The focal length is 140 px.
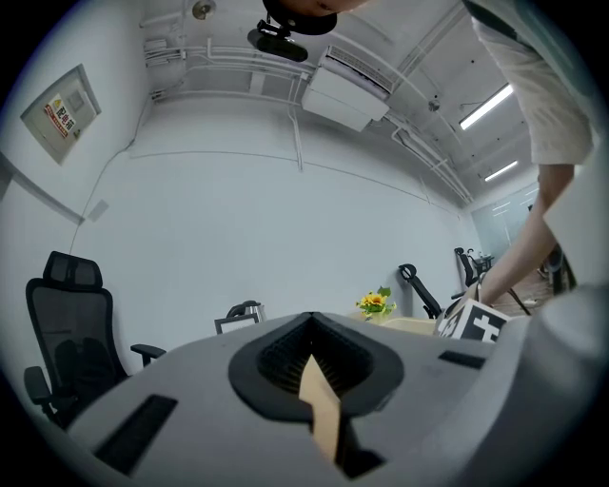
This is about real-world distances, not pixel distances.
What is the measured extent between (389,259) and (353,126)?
5.498 ft

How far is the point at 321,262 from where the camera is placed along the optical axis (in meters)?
1.002

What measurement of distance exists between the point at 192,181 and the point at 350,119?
1830mm

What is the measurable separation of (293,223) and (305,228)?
0.099 meters

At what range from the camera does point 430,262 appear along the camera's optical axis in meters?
1.604

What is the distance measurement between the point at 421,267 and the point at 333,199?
136.9cm

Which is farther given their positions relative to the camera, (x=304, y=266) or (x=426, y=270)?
(x=426, y=270)

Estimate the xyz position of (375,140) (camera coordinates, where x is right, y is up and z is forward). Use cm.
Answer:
(121.1, 179.3, 204.2)

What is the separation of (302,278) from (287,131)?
4.868ft

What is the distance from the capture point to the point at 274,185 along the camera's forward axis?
1.051 metres

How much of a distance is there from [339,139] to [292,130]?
0.644 m

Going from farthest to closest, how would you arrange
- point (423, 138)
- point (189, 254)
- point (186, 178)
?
point (423, 138)
point (186, 178)
point (189, 254)

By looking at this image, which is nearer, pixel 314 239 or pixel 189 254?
pixel 189 254

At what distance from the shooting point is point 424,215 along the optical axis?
1.896 meters

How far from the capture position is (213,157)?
0.936 metres

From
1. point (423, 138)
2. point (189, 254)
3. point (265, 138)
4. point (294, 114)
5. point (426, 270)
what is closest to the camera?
point (189, 254)

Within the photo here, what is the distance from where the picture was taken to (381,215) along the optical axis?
1419 mm

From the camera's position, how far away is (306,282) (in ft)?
3.016

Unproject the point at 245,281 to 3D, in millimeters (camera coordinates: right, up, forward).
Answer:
(-352, -220, 789)

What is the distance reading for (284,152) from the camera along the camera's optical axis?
1.197 meters

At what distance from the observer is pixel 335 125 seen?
1.717 m

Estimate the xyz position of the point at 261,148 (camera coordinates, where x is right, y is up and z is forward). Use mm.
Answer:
(-394, 844, 1119)

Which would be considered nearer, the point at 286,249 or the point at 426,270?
the point at 286,249
